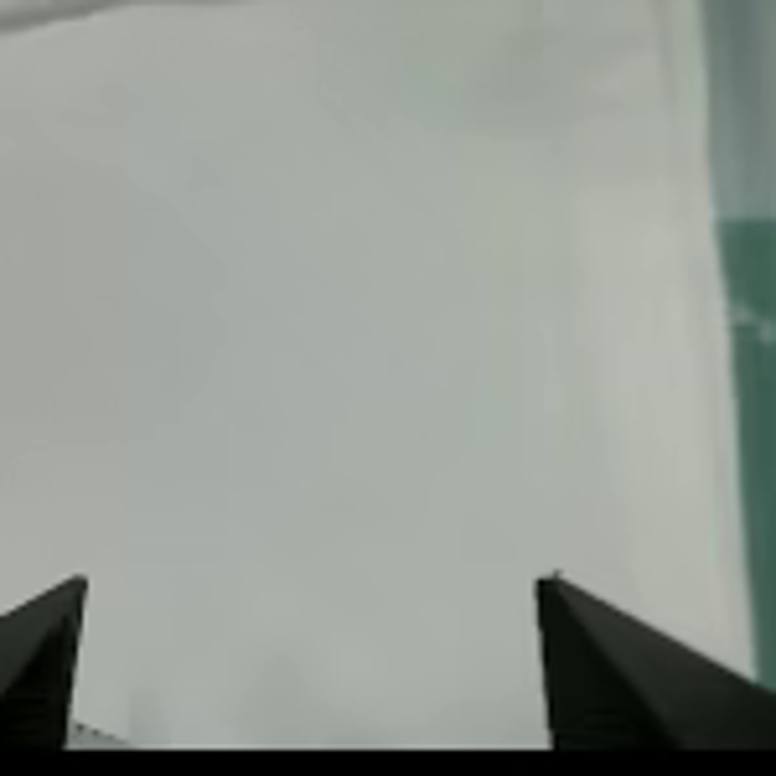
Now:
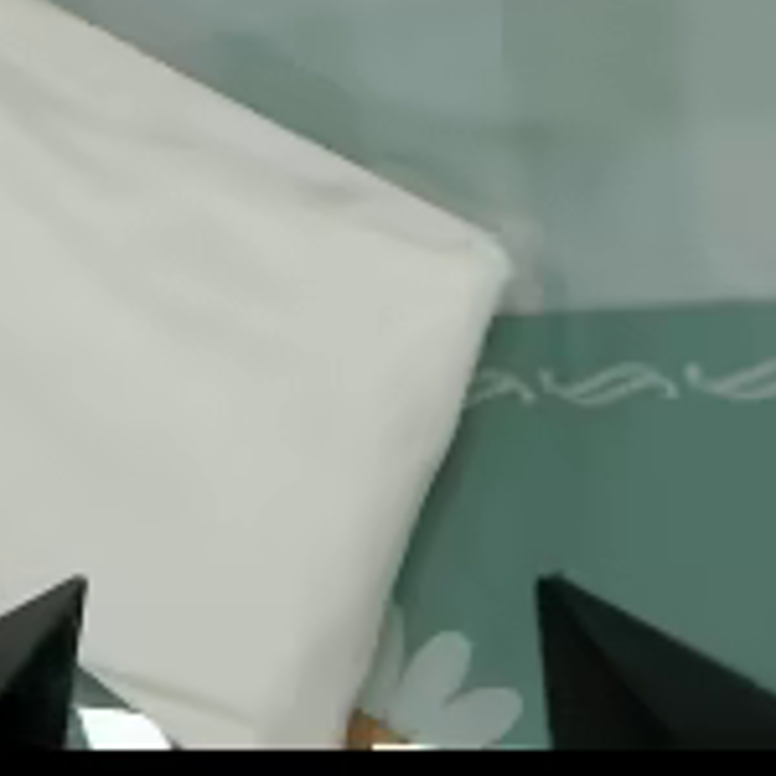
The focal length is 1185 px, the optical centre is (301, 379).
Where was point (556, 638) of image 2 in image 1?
on the gripper
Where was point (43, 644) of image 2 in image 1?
on the gripper
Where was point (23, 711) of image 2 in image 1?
on the gripper
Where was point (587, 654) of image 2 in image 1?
on the gripper
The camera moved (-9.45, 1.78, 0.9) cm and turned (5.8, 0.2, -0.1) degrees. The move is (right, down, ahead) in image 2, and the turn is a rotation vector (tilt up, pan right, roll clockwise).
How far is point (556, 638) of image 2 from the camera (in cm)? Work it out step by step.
Match in image 1: it moves with the camera, so can't triangulate
Depth by eye ≈ 18.5 cm
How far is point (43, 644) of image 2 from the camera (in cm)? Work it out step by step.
Match in image 1: it moves with the camera, so can't triangulate
Depth by eye ≈ 17.0 cm
